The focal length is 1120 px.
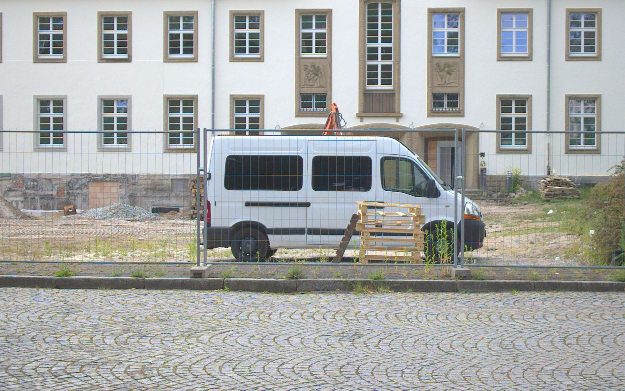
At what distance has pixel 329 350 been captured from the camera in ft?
30.3

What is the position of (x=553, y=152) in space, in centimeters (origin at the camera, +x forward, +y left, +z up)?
(4844, -1055, 167)

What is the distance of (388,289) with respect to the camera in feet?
48.4

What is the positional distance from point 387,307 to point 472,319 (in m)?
1.47

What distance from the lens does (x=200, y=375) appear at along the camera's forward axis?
8.03 metres

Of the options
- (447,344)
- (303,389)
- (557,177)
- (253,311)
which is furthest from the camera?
(557,177)

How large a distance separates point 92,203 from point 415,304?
38.6 metres

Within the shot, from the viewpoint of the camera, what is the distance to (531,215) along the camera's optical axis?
32.8 m

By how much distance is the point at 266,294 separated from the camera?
14.7 meters

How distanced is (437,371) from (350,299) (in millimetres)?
5219

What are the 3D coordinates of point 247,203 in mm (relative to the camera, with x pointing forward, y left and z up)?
(20843, 1180, -214)

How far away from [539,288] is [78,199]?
38.0m

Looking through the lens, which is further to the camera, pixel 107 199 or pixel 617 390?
pixel 107 199

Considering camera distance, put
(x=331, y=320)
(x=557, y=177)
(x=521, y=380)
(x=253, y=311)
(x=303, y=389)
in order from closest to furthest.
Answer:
(x=303, y=389)
(x=521, y=380)
(x=331, y=320)
(x=253, y=311)
(x=557, y=177)

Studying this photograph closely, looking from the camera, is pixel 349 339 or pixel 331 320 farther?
pixel 331 320

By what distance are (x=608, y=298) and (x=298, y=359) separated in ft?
20.9

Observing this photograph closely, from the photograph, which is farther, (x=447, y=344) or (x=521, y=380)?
(x=447, y=344)

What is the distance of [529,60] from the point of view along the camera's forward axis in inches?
1905

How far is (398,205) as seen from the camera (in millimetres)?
20558

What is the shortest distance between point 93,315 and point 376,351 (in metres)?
3.55

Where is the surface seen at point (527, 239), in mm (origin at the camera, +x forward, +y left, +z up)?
(24277, -4719, -1033)

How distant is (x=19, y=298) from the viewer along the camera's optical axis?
1309 centimetres

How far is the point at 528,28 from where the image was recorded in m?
48.6
